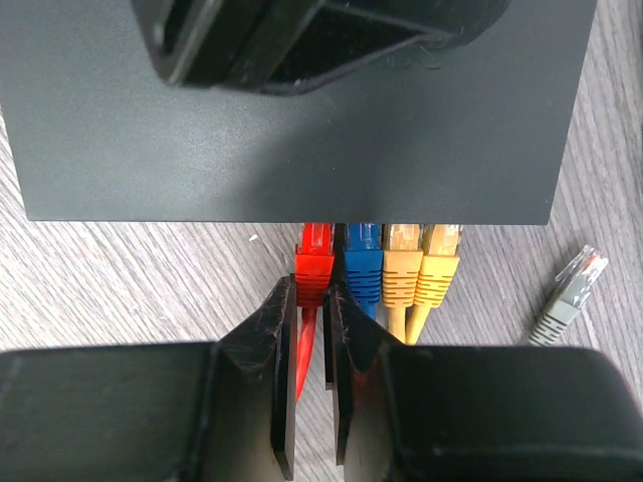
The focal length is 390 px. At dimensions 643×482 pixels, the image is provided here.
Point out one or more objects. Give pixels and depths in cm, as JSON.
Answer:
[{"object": "red plug", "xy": [314, 251], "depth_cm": 13.2}, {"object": "blue plug", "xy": [362, 263], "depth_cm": 13.5}]

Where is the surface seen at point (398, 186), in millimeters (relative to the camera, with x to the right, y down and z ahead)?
(22, -16, 118)

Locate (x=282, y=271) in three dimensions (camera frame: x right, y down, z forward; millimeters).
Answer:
(-15, 12, 151)

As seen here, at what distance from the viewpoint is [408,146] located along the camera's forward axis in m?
0.113

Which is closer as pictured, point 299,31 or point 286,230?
point 299,31

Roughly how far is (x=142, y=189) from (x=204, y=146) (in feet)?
0.076

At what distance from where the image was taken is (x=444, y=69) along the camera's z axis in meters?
0.105

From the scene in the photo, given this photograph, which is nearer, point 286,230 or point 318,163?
point 318,163

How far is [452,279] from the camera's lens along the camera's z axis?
155mm

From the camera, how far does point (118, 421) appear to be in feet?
0.100

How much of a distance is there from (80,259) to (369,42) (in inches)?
5.17

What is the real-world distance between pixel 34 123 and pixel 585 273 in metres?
0.185

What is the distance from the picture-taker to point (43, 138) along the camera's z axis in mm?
110

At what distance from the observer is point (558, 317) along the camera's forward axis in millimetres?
149

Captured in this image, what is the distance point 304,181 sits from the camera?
0.380 feet

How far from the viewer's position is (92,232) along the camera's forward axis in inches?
5.59

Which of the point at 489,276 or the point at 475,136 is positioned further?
the point at 489,276

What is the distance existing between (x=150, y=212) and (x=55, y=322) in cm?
7.6
